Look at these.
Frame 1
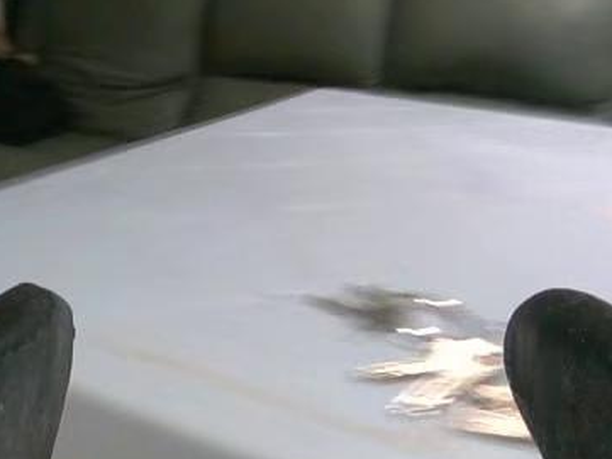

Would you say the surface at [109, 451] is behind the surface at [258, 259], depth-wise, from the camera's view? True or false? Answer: False.
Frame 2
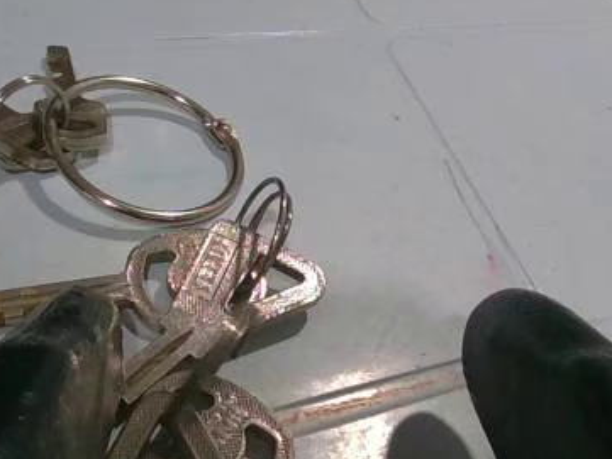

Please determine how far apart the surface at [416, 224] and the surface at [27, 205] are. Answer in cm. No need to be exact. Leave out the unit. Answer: 8
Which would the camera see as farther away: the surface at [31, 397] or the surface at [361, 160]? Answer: surface at [361, 160]
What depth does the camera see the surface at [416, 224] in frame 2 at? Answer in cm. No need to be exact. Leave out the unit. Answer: 15
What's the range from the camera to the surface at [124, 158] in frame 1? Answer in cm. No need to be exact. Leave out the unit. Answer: 56
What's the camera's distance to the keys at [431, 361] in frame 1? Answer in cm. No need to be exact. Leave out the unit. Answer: 29
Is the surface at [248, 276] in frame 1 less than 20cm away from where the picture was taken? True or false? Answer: False.
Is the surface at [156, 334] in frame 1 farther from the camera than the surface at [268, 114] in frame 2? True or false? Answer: True.
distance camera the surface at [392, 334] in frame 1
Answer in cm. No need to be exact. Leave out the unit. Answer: 31
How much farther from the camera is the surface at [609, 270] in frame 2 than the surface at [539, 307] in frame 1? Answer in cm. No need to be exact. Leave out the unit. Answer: 5
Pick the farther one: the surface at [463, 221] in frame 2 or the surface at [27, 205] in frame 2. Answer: surface at [463, 221] in frame 2
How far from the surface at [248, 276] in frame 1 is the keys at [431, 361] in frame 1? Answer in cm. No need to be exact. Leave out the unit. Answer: 11
